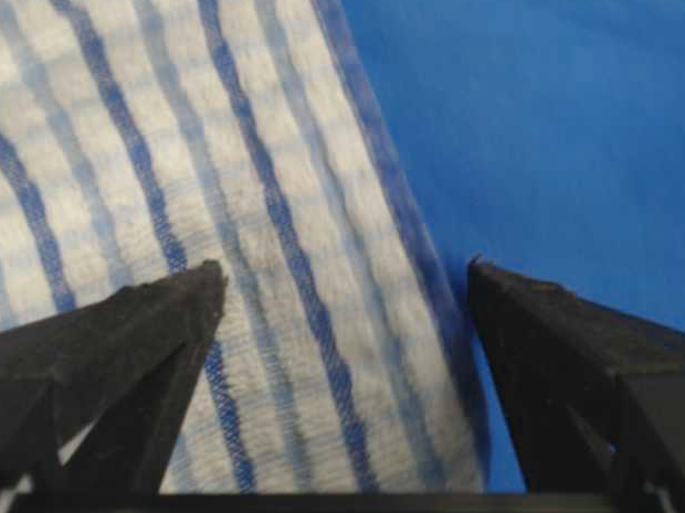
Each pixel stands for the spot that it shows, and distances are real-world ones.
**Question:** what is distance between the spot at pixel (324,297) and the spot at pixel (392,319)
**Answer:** 1.8 centimetres

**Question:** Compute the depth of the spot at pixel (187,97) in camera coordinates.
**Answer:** 17.3 centimetres

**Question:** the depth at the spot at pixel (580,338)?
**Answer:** 10.7 centimetres

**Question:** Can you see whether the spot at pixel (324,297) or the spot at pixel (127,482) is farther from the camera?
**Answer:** the spot at pixel (324,297)

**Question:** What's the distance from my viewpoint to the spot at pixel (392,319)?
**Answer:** 17.2 centimetres

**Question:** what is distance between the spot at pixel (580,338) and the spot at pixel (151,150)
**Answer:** 11.2 centimetres

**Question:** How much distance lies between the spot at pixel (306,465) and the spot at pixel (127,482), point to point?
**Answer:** 5.5 centimetres

